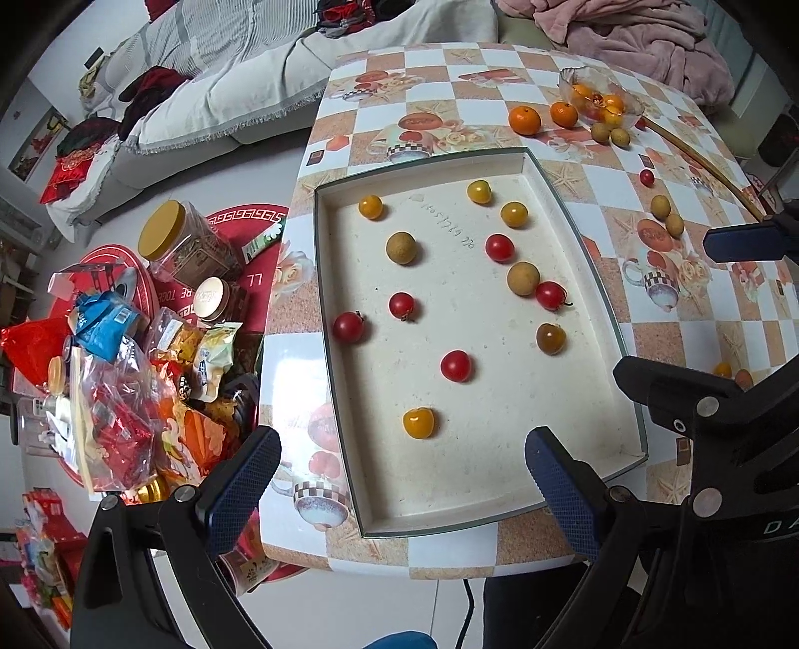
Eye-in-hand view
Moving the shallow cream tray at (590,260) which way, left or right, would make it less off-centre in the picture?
left
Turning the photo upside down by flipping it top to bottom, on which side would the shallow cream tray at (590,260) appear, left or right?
right
